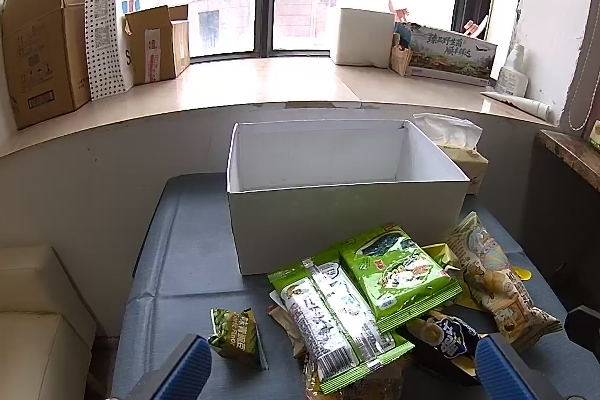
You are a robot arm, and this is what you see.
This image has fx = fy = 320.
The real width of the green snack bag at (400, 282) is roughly 0.07 m.
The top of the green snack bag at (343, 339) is 0.08 m above the table.
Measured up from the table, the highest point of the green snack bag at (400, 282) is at 0.10 m.
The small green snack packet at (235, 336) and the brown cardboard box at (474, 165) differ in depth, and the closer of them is the small green snack packet.
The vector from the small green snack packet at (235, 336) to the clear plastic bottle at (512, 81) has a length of 0.93 m.
